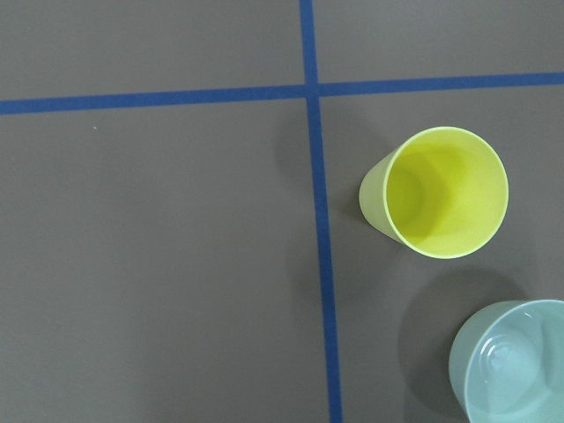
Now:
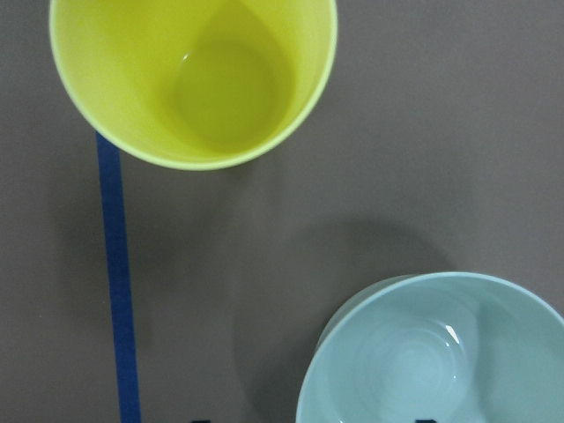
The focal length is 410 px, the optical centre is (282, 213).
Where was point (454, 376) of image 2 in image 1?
[529, 364]
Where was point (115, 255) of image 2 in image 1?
[327, 298]
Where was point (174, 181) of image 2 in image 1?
[362, 250]
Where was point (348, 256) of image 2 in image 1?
[465, 293]
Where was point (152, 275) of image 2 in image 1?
[349, 309]
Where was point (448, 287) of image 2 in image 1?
[527, 309]
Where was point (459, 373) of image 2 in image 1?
[532, 362]
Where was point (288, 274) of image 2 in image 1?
[430, 305]
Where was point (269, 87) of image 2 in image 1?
[418, 193]
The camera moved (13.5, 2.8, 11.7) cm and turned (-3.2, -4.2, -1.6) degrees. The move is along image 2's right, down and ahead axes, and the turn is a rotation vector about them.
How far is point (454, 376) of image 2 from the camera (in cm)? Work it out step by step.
In image 1: (529, 364)
Lens distortion: small
Without the rotation = (529, 364) rotated by (3.2, 4.2, 1.6) degrees = (562, 352)
Parallax in x = 562 - 454 = 108 px
Pixels from centre = 562 - 282 = 280 px
Depth = (focal length × move right - pixels from centre × move ahead) / parallax = (410 × 13.5 - 280 × 11.7) / 108 = (5535 - 3276) / 108 = 2259 / 108 = 20.9 cm
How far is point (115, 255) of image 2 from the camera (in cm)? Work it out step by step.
In image 1: (327, 298)
Lens distortion: small
Without the rotation = (327, 298) rotated by (3.2, 4.2, 1.6) degrees = (355, 277)
Parallax in x = 355 - 115 = 240 px
Pixels from centre = 355 - 282 = 73 px
Depth = (focal length × move right - pixels from centre × move ahead) / parallax = (410 × 13.5 - 73 × 11.7) / 240 = (5535 - 854.1) / 240 = 4680.9 / 240 = 19.5 cm
